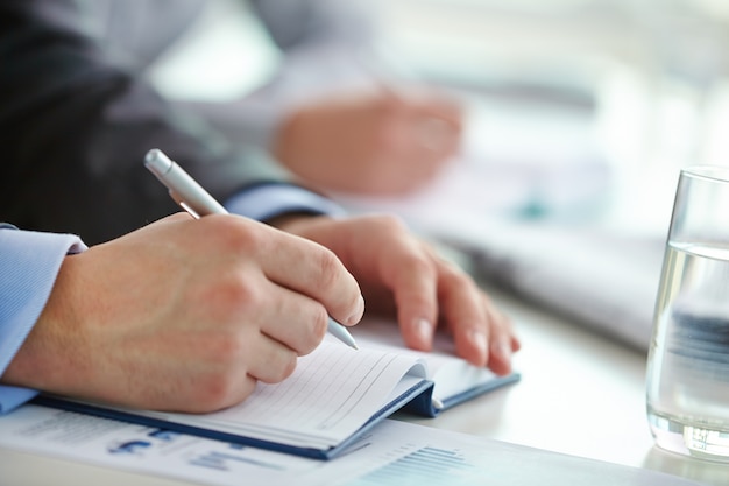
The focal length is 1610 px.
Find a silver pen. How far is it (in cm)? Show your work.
Position in the image: (207, 206)
Edge pixels: (147, 153), (356, 349)
Apparent size = √((356 - 147)² + (349 - 153)²) = 287 px
Actual size ≈ 13.0 cm
Depth = focal length × actual size / apparent size = 1610 × 13.0 / 287 = 72.9 cm
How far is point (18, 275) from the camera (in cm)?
72.3
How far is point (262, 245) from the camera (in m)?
0.719
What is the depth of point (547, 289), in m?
1.085
